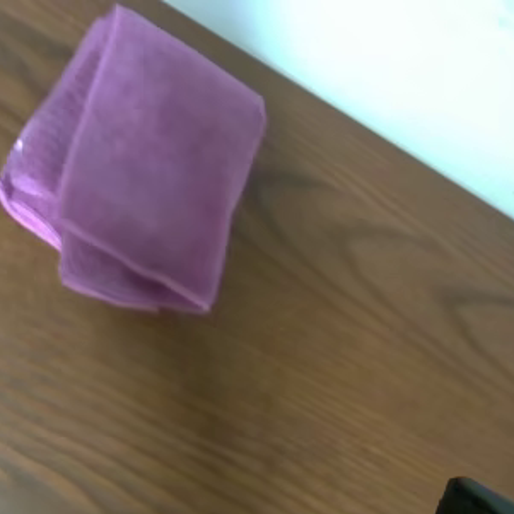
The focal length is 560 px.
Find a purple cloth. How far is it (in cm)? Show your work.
Pixel: (123, 178)
Edges: (38, 109), (228, 229)
Span in the image = √((228 − 38)² + (229 − 109)²) = 225 px
True span ≈ 13.2 cm
Distance = focal length × true span ÷ span in the image = 560 × 13.2 ÷ 225 = 32.9 cm
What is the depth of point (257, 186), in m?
0.415
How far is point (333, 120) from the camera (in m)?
0.447
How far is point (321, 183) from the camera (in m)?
0.433
